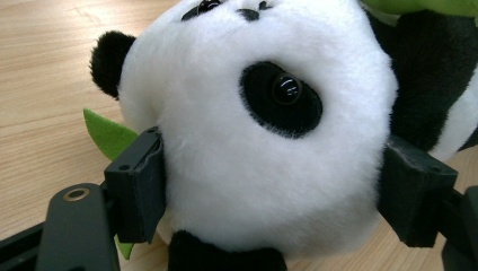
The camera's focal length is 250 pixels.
Q: How far is the plush @ (276, 85) to the glossy black eye @ (283, 104), in m?
A: 0.006 metres
Q: Say the depth of the glossy black eye @ (283, 104). Measure in m.
A: 0.072 metres
Q: Jaw opening for the glossy black eye @ (283, 104), in m?
A: 0.017 metres
